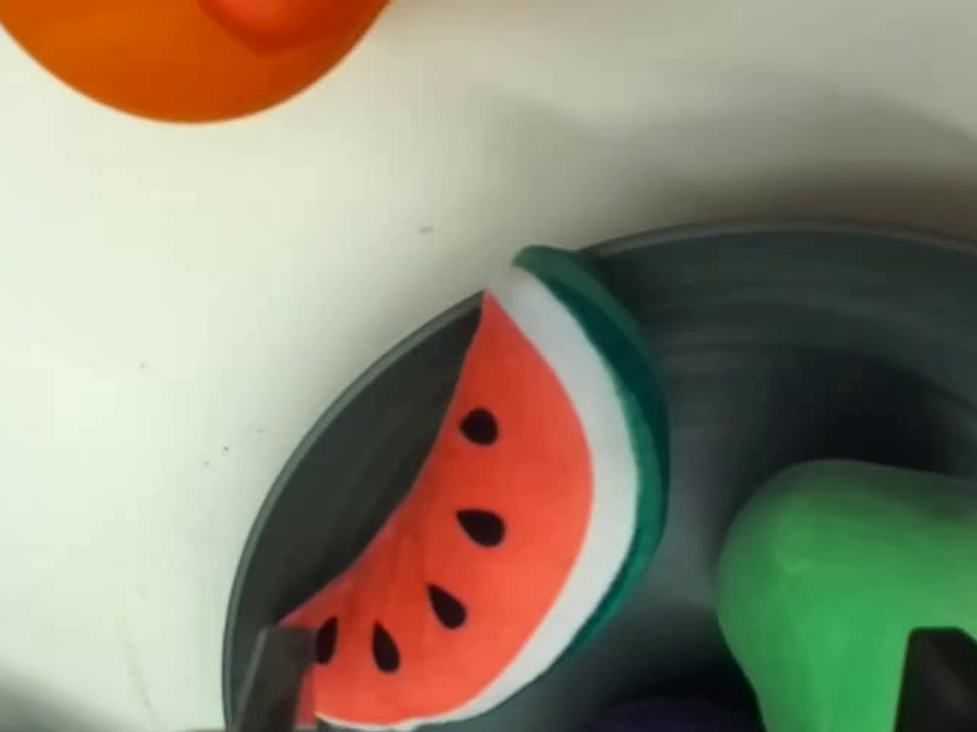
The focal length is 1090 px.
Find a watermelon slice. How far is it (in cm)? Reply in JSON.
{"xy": [488, 578], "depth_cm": 22.0}
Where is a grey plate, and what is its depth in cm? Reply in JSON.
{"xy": [897, 348], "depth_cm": 22.8}
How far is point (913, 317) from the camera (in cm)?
21.9
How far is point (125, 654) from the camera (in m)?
0.32
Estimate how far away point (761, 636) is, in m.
0.21
